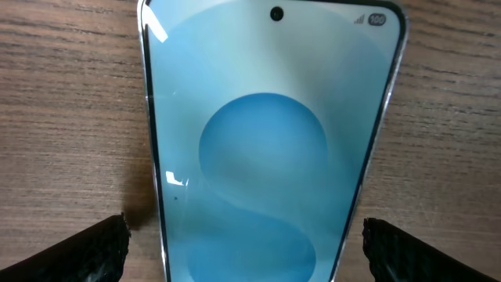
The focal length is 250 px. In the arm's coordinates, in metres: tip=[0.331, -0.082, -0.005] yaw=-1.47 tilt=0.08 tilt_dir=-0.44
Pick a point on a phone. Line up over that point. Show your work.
Phone: pixel (270, 70)
Where the gripper would land: (248, 231)
Error right in the picture ≈ 0.006 m
Error up in the picture ≈ 0.059 m
Picture right, in the arm's axes = (cos(yaw), sin(yaw)) = (cos(-1.47), sin(-1.47)) = (0.101, -0.995)
Picture up, in the arm's axes = (-sin(yaw), cos(yaw)) = (0.995, 0.101)
Move = error right × picture right + error up × picture up = 0.006 × (0.101, -0.995) + 0.059 × (0.995, 0.101) = (0.059, 0.000) m
Goal = tip + move = (0.331, -0.082) + (0.059, 0.000) = (0.390, -0.082) m
Distance to move = √(0.059² + 0.000²) = 0.059 m
Lined up already (within 0.02 m)? 0.059 ≥ 0.02, so no
